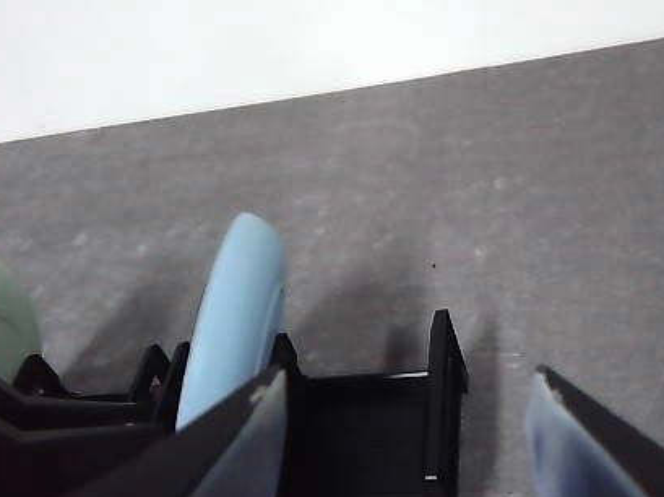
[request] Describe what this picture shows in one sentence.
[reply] A gripper's two fingers reach toward a black rack holding a light blue plate-like object upright, with part of a pale green object at the left edge, all on a grey surface.
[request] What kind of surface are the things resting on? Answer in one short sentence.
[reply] They are on a flat grey surface with faint lighter marks.
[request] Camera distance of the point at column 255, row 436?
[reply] approximately 99 mm
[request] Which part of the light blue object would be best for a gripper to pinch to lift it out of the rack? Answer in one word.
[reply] Rim
